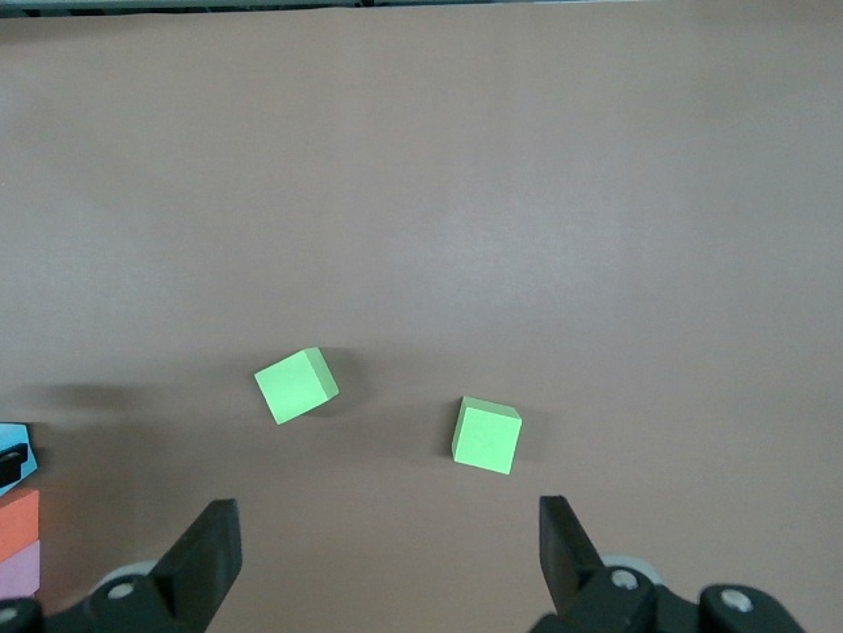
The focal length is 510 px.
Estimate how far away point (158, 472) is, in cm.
59.6
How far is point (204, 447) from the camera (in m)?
0.59
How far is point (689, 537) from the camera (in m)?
0.59
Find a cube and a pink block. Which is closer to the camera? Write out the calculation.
Cube: at (488, 431), depth ≈ 53.4 cm
Pink block: at (24, 580), depth ≈ 59.0 cm
Depths: 53.4 < 59.0
Closer: cube
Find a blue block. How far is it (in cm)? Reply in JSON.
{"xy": [13, 434], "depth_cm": 57.1}
